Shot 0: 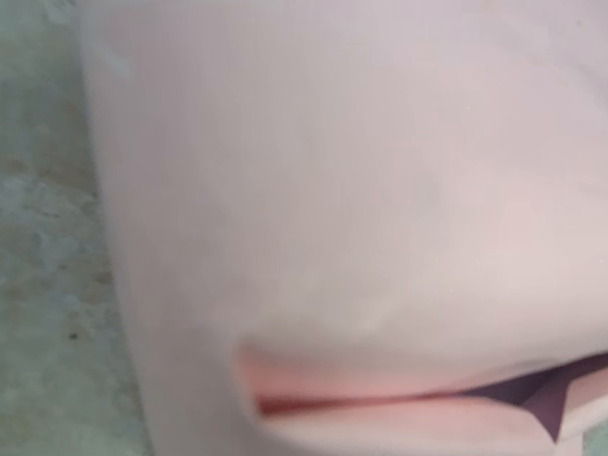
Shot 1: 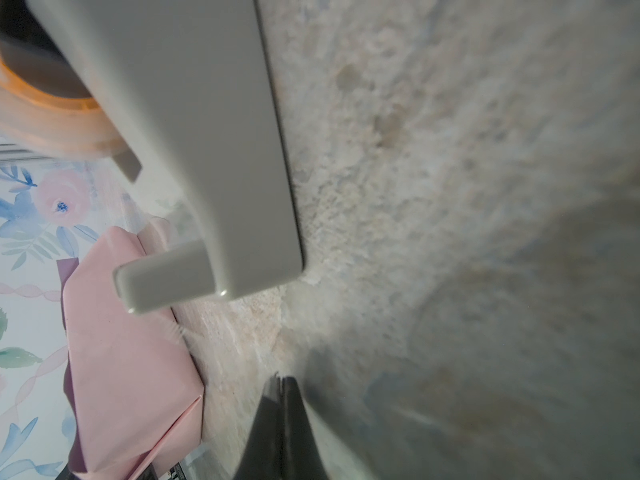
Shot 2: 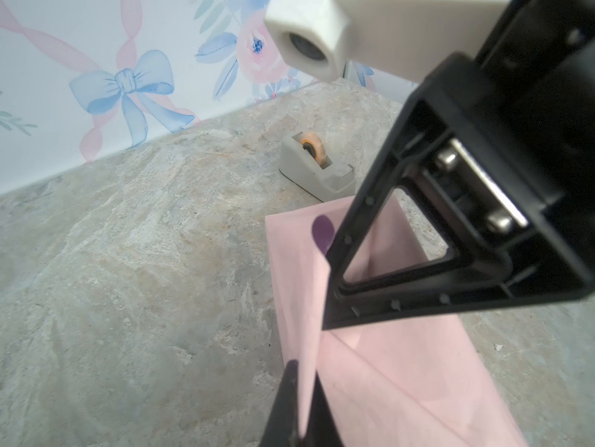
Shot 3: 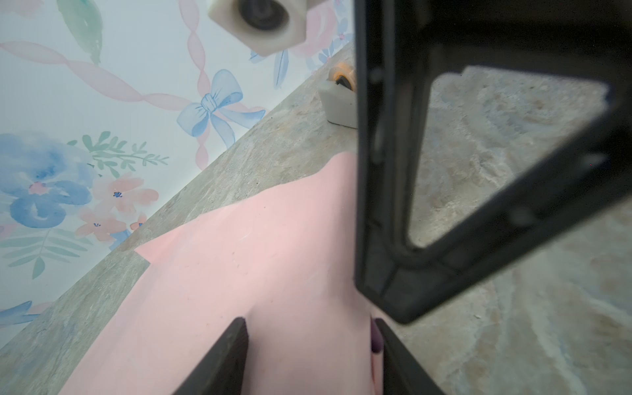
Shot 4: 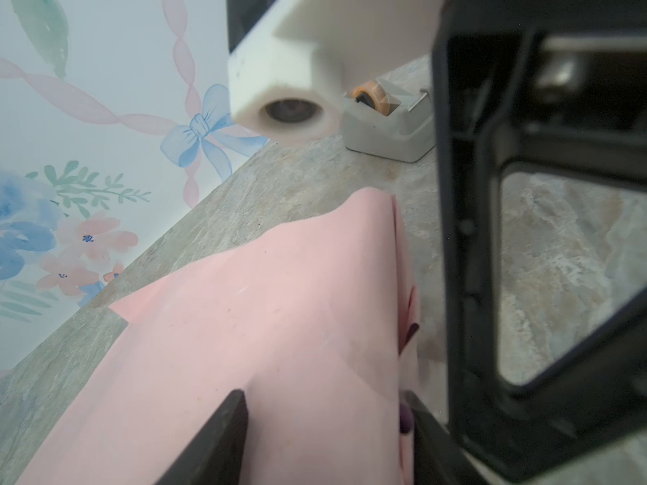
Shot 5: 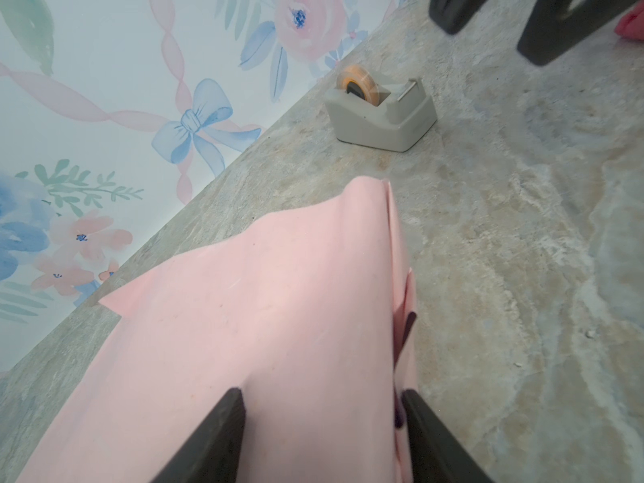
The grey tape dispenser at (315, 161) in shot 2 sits 34 cm from the camera.
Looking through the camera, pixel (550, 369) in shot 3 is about 10 cm away.
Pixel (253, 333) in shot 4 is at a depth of 11 cm.
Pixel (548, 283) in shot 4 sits 14 cm from the camera.
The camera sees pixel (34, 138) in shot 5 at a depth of 36 cm.
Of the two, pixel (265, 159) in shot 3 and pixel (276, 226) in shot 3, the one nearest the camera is pixel (276, 226) in shot 3.
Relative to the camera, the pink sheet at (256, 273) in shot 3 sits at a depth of 11 cm.
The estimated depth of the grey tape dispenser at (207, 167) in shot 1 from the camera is 6 cm.
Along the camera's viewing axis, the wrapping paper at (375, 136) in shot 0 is 6 cm out.
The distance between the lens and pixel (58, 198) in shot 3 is 38 cm.
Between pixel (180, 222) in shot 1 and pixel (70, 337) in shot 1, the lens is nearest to pixel (180, 222) in shot 1.
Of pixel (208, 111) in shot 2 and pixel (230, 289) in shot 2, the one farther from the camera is pixel (208, 111) in shot 2.
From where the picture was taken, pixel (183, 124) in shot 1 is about 6 cm away.
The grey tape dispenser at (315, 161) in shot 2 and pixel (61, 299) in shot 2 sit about 31 cm from each other.
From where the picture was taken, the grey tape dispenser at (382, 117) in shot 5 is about 26 cm away.
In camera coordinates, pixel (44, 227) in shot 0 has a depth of 11 cm.
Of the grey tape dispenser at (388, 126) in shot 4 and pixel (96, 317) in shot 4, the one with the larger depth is pixel (96, 317) in shot 4.
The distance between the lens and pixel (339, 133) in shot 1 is 6 cm.
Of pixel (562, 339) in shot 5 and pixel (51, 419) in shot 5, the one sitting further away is pixel (51, 419) in shot 5.
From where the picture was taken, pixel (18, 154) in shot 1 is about 57 cm away.
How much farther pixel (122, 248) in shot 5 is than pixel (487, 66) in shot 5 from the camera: 18 cm.
